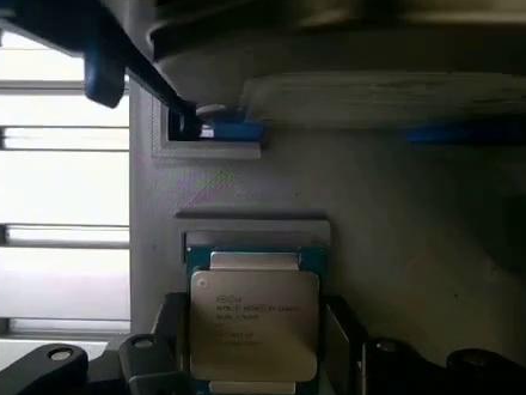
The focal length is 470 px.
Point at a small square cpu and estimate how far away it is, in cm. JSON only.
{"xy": [254, 313], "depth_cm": 14.5}
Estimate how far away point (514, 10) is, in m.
0.036
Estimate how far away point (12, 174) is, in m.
0.191
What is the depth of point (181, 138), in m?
0.152
